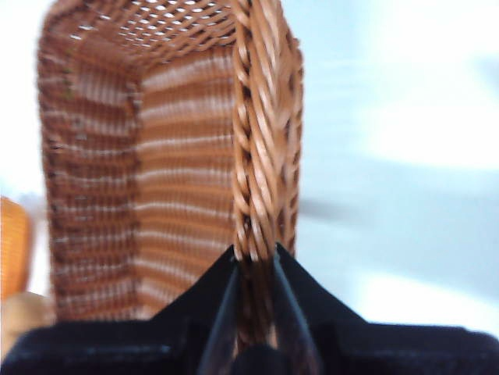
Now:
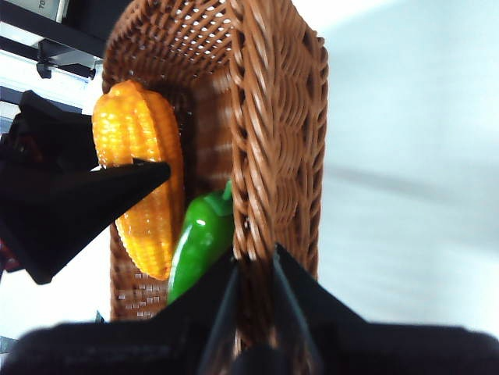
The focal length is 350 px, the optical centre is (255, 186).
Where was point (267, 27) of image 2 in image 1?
moved
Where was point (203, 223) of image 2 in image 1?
out of view
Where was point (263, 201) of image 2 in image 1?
moved
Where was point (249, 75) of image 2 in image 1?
moved
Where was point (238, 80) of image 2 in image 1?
moved
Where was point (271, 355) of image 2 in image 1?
on the gripper
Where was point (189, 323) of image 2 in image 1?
on the gripper
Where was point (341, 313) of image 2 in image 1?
on the gripper
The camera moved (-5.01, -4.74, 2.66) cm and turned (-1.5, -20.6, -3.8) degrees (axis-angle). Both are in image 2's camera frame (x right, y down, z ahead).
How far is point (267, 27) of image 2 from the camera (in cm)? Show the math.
Same point in image 1: it moved, so can't triangulate
Estimated depth ≈ 11.2 cm
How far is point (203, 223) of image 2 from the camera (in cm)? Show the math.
Same point in image 1: out of view, so can't triangulate
Estimated depth ≈ 17.1 cm
